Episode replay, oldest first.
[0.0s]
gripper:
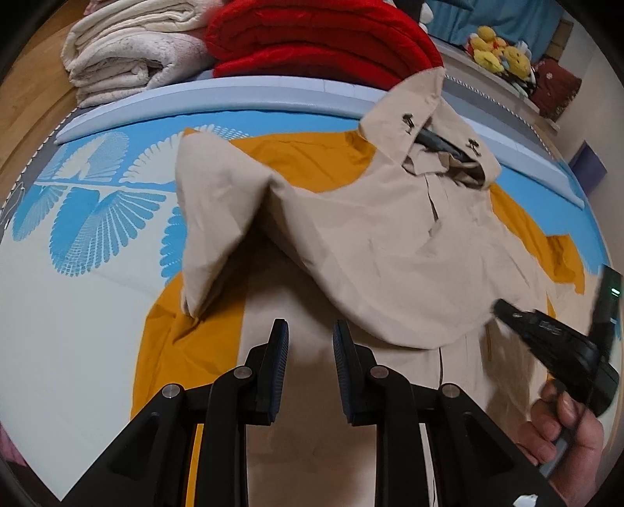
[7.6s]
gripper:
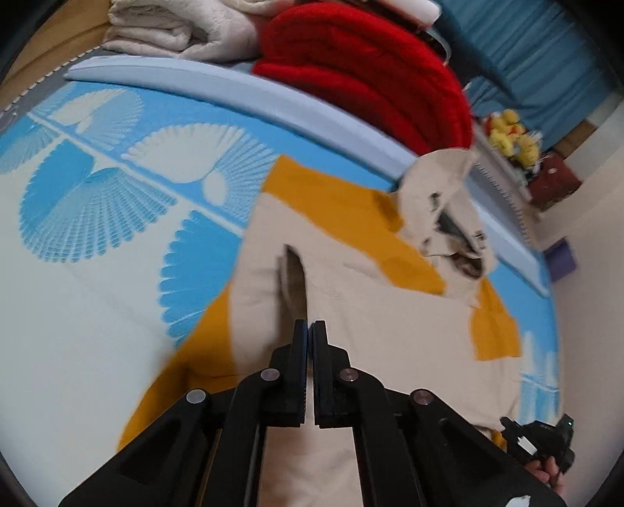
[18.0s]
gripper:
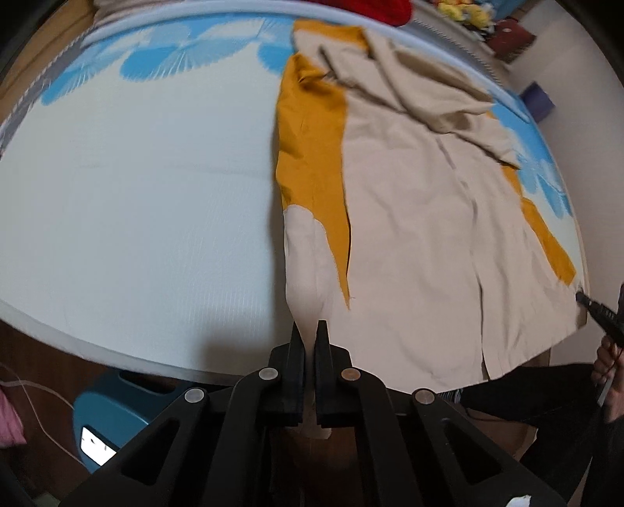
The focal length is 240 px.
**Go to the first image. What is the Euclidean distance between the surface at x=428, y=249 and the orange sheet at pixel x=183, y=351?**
27.8 centimeters

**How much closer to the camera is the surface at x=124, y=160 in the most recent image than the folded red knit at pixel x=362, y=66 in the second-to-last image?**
16.2 centimeters

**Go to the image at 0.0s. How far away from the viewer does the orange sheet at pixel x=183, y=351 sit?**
18.2 centimeters

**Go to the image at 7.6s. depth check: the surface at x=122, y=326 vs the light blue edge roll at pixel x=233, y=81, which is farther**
The light blue edge roll at pixel x=233, y=81

